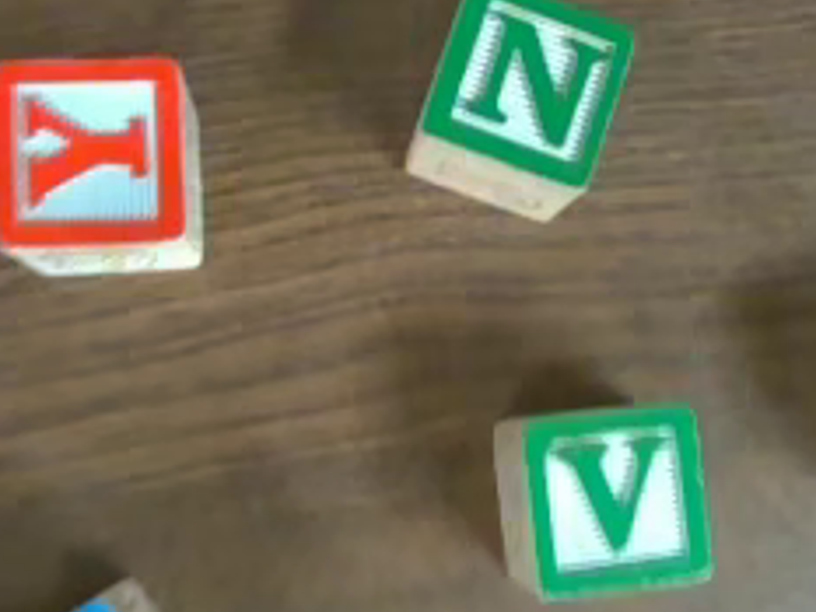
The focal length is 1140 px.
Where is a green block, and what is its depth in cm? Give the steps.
Location: (600, 473)
Edge pixels: (595, 414), (614, 591)
Span in pixels = sqrt((614 - 595)**2 + (591 - 414)**2) = 178 px
Actual span ~ 3.0 cm
Depth = focal length * actual span / span in pixels = 1140 * 3.0 / 178 = 19.2 cm
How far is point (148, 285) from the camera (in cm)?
21.1
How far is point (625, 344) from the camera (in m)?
0.223
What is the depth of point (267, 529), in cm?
21.2
